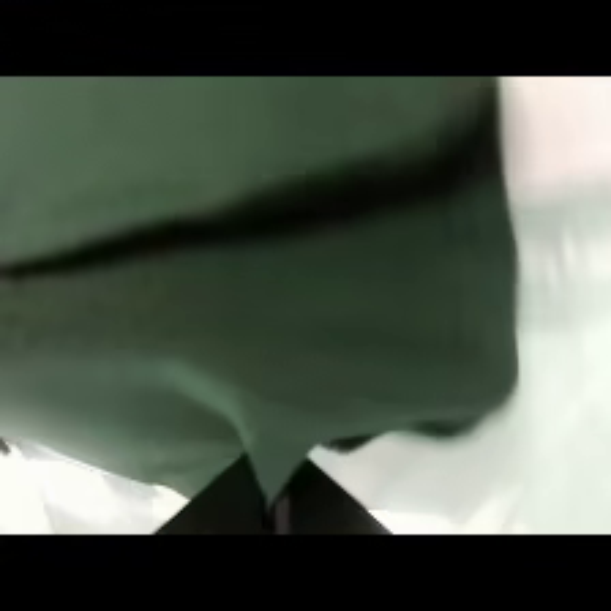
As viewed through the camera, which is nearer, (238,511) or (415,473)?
(238,511)

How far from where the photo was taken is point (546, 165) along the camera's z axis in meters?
0.185

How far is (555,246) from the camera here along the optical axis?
19.1 centimetres

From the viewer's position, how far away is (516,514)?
22.9cm

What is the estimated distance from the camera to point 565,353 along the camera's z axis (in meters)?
0.200

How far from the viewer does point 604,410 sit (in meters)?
0.196

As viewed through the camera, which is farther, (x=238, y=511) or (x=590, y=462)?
(x=590, y=462)

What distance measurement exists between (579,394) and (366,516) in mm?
102

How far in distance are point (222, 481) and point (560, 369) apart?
0.118 m

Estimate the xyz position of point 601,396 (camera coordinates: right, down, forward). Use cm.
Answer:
(10.5, 1.8, 19.6)

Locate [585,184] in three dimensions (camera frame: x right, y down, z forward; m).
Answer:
(0.091, -0.044, 0.180)

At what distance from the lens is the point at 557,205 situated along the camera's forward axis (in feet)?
0.612

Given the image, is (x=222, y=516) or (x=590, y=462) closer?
(x=222, y=516)

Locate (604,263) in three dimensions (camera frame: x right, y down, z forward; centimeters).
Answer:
(9.9, -2.2, 18.3)

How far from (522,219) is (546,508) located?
102 mm

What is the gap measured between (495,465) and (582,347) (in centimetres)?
5.8

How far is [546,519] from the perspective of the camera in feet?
0.725

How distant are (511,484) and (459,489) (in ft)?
0.072

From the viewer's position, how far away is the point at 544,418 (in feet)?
0.694

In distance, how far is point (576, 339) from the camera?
7.71 inches

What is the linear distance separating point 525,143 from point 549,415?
8.9 cm
